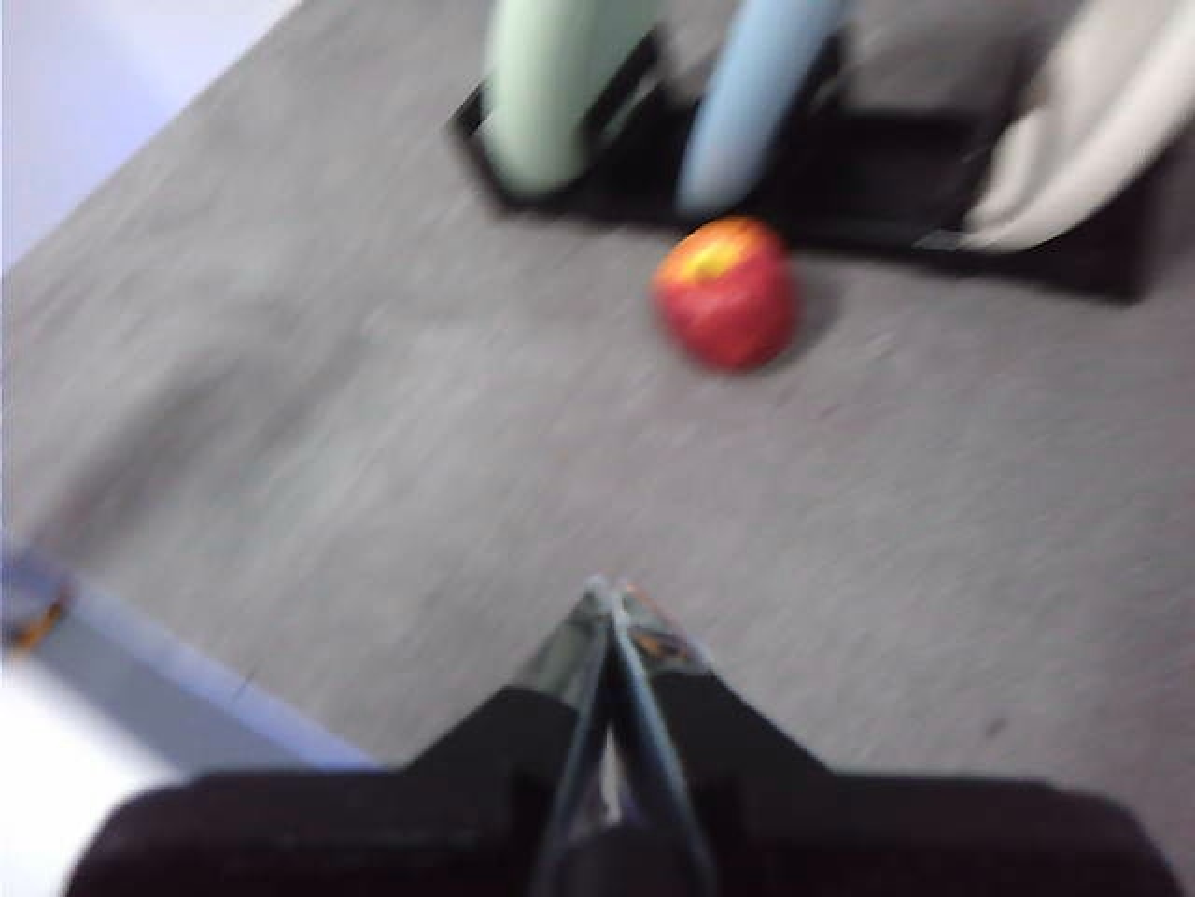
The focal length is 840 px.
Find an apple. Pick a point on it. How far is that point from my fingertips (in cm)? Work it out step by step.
Where the fingertips would meet: pixel (611, 608), depth ≈ 13.4 cm
Apple: pixel (723, 290), depth ≈ 40.5 cm
Ahead = object depth - fingertip depth = 40.5 - 13.4 = 27.1 cm
Right of the fingertips ≈ 5.4 cm
Down from the fingertips ≈ -10.1 cm
Distance = √(ahead² + right² + down²) = √(27.1² + 5.4² + (-10.1)²) = 29.4 cm
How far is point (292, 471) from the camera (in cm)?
51.2
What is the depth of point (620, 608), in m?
0.124
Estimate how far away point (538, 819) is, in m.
0.069
